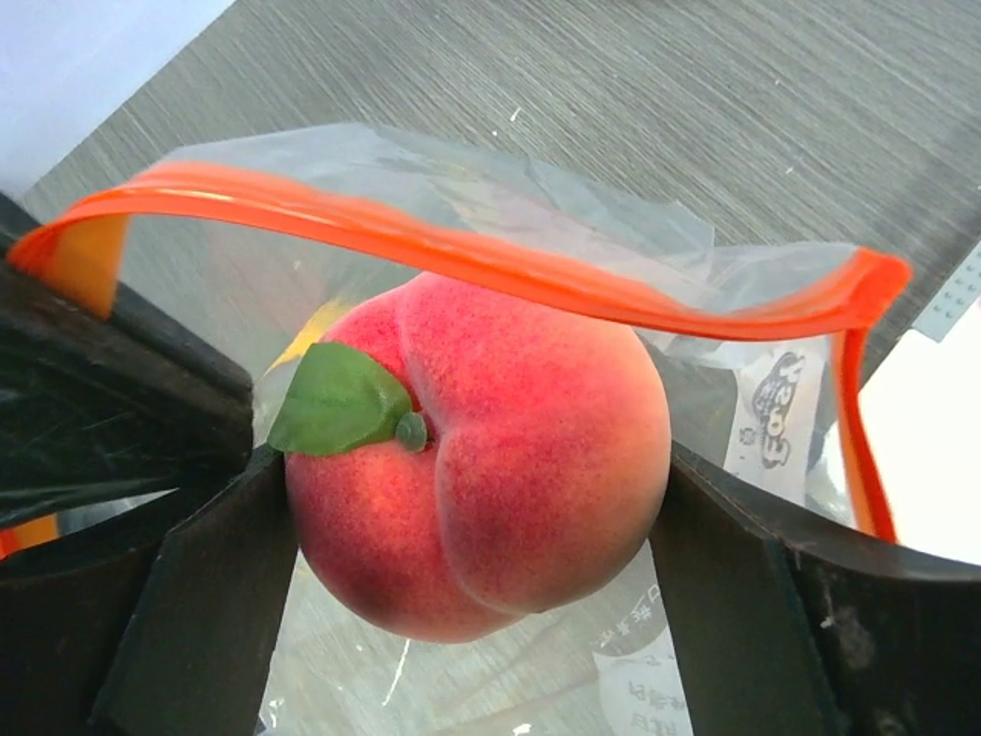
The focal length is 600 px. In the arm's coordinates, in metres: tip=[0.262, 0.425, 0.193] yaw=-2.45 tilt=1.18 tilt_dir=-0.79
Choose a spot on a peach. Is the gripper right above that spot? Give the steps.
Peach: pixel (529, 497)
Going straight down, the gripper lands at: (473, 446)
Gap right in the picture ≈ 0.021 m
Gap up in the picture ≈ -0.017 m
Picture right, in the arm's axes = (cos(yaw), sin(yaw)) = (cos(-2.45), sin(-2.45)) = (-0.770, -0.638)
Picture up, in the arm's axes = (-sin(yaw), cos(yaw)) = (0.638, -0.770)
Move = gap right × picture right + gap up × picture up = 0.021 × (-0.770, -0.638) + (-0.017) × (0.638, -0.770) = (-0.027, 0.000) m
Goal = tip + move = (0.262, 0.425) + (-0.027, 0.000) = (0.235, 0.425) m
Length of the move = √((-0.027)² + 0.000²) = 0.027 m
Lined up (within 0.02 m)? 0.027 ≥ 0.02, so no
